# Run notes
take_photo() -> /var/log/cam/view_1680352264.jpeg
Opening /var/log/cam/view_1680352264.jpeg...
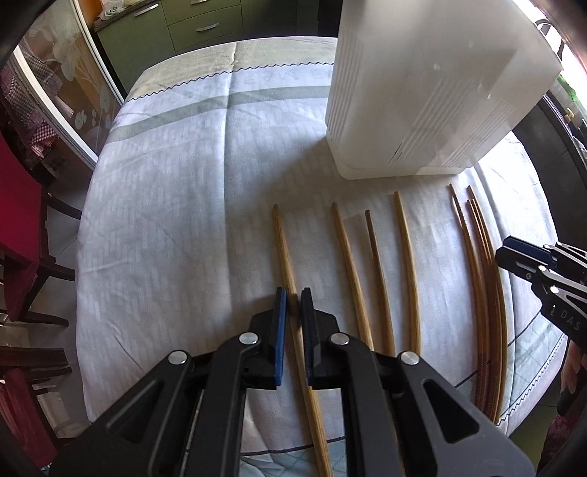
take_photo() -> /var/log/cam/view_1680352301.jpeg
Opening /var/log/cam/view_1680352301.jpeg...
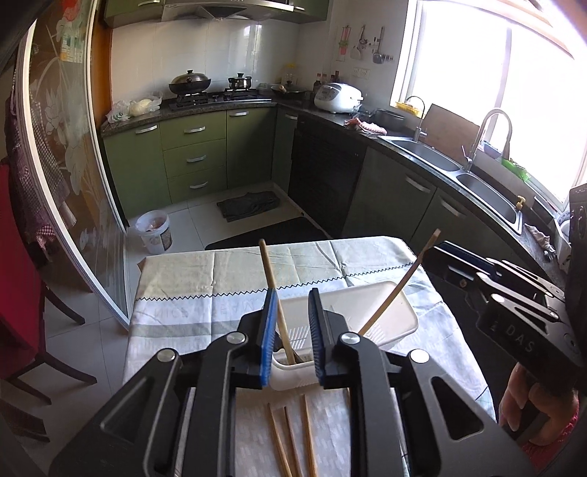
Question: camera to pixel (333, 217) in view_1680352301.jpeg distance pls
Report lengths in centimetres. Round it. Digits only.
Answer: 139

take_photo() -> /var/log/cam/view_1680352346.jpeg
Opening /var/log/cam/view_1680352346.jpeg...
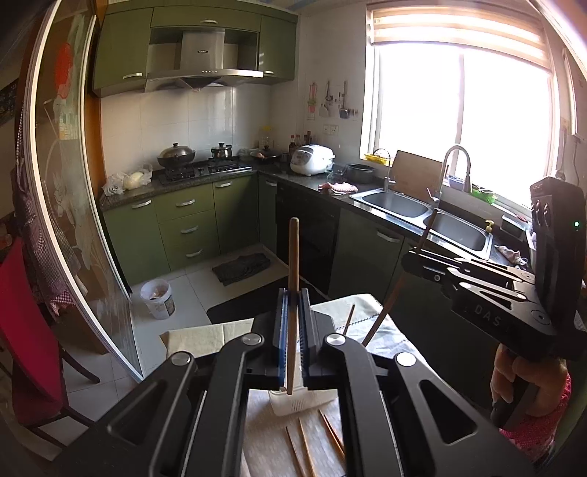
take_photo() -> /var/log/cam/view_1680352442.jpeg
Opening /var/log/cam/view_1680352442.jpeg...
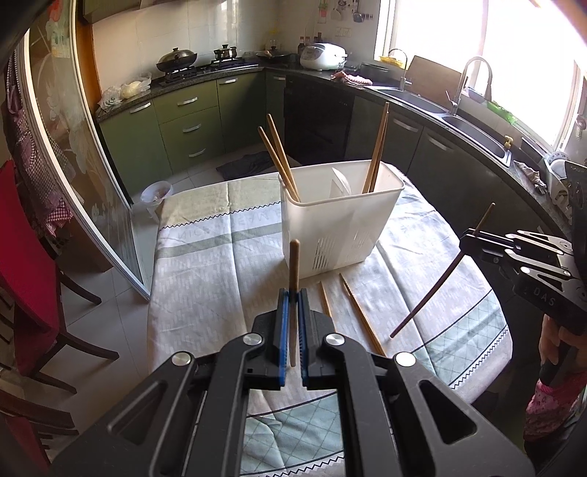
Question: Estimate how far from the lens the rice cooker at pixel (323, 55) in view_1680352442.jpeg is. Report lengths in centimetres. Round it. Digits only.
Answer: 110

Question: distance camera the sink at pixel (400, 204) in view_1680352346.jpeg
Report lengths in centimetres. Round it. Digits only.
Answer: 127

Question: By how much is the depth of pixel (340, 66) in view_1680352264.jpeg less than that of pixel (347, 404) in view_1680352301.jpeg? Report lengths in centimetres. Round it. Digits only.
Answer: 15

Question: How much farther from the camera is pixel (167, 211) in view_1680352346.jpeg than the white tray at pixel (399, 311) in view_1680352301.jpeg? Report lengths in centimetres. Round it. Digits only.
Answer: 125

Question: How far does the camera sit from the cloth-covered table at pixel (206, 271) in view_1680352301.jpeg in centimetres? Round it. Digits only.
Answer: 39

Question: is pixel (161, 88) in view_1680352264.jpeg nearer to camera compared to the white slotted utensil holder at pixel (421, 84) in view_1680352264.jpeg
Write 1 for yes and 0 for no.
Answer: 0

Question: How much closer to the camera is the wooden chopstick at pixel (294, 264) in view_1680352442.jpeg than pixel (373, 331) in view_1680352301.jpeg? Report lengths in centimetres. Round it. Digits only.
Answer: 5

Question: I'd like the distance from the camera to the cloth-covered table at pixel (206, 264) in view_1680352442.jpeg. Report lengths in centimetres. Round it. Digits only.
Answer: 35

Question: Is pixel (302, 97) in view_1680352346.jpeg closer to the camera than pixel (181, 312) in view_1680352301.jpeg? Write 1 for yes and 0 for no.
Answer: 0

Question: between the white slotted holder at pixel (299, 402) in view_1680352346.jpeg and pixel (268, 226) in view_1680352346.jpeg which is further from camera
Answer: pixel (268, 226) in view_1680352346.jpeg

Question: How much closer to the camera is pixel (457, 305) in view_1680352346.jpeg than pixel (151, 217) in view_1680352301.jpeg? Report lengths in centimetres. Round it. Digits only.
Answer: 119

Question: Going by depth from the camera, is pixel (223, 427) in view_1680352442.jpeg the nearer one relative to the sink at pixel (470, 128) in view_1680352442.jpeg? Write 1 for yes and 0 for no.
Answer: 1

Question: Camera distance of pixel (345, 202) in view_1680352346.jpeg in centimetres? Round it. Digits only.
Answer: 114

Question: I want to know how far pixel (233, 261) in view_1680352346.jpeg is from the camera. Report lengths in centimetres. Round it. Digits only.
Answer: 196

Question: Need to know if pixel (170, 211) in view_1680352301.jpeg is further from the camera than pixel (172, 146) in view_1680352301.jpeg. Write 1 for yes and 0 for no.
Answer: 1

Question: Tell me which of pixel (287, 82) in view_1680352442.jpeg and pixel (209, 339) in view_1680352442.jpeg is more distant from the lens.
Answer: pixel (287, 82) in view_1680352442.jpeg

